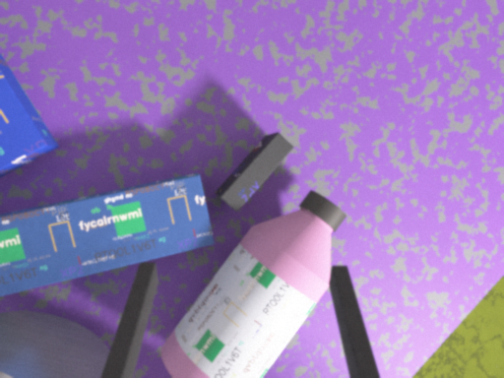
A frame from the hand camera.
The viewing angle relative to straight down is 12 degrees.
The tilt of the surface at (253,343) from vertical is 87 degrees.
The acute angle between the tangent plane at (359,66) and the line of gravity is 90 degrees.
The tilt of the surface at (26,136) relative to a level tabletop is 0 degrees.
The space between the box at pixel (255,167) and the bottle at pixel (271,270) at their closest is 0.016 meters.
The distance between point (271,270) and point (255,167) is 0.065 meters.
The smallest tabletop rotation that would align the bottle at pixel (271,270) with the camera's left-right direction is 52 degrees.
